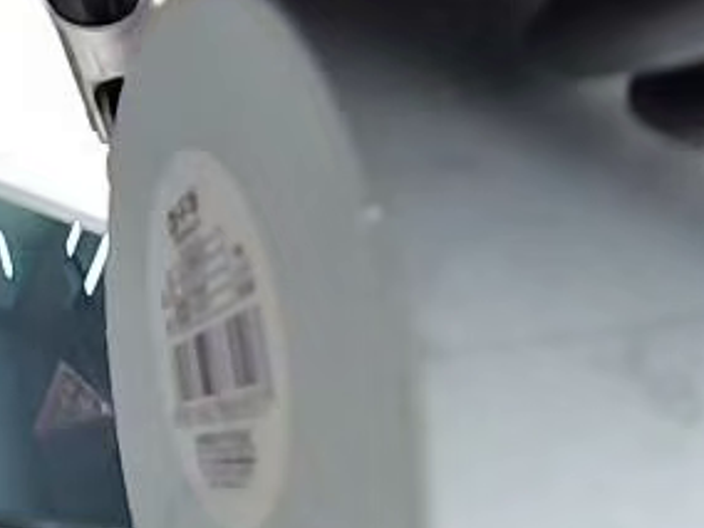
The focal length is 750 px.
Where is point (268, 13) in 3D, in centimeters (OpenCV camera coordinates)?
(-0.8, -2.4, 7.0)

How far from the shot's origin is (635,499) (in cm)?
6.3

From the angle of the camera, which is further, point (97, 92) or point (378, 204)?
point (97, 92)

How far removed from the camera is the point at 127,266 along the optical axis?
10.3cm

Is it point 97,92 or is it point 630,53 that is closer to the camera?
point 630,53

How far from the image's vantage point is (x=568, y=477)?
0.062m

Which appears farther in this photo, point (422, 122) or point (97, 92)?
point (97, 92)

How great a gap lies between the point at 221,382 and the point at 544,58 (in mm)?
48

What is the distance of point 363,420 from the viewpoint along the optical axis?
6.6 centimetres

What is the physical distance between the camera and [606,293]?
6.7cm

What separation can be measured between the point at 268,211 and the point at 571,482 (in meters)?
0.037

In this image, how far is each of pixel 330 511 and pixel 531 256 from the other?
0.097 feet

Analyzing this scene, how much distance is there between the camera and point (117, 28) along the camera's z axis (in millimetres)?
108

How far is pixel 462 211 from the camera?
0.066 metres

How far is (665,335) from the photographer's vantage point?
2.66 inches

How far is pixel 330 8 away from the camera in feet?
0.231

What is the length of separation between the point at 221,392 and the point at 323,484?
1.9 cm

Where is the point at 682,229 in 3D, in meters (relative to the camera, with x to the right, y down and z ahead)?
(0.031, -0.004, 0.071)

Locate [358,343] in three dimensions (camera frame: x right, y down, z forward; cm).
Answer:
(0.0, 0.7, 6.5)

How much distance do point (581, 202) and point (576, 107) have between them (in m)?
0.011
